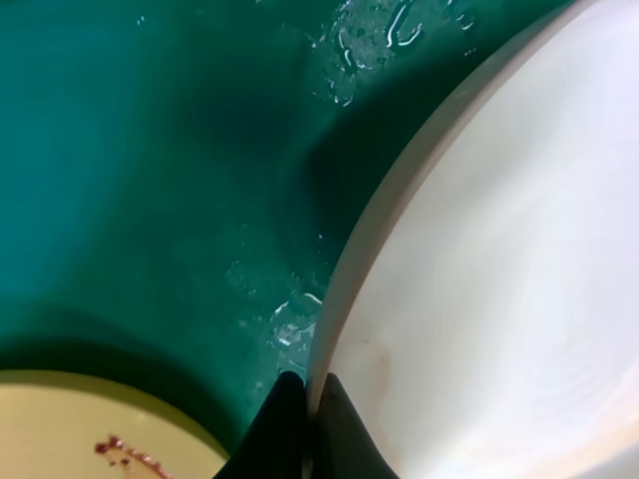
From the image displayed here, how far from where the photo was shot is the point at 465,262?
4.01 inches

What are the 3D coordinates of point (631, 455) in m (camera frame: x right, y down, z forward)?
(0.102, 0.071, 0.143)

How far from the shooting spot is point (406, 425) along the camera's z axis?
0.366 feet

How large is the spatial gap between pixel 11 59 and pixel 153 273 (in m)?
0.081

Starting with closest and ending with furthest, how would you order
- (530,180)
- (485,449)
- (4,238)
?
1. (530,180)
2. (485,449)
3. (4,238)

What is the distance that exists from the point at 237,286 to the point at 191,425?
0.064 metres

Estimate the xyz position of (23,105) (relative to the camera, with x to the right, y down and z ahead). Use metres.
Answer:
(-0.094, -0.043, 0.134)

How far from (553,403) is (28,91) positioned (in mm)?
186

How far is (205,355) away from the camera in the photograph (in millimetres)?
169

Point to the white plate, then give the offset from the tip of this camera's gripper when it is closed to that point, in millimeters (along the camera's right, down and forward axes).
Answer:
(546, 266), offset (61, -27, 15)

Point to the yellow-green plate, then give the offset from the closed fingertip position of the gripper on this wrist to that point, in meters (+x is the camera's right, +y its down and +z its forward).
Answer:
[13, 433], offset (-0.115, 0.041, 0.067)

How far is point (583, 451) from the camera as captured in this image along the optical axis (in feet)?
0.456

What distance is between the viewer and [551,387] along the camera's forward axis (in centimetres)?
12.5

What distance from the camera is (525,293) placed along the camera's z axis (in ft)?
0.364

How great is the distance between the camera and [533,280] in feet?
0.361

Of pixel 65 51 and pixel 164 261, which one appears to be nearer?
pixel 65 51

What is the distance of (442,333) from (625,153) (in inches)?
2.38

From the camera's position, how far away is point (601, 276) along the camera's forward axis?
11.5 cm

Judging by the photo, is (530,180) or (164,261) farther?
(164,261)
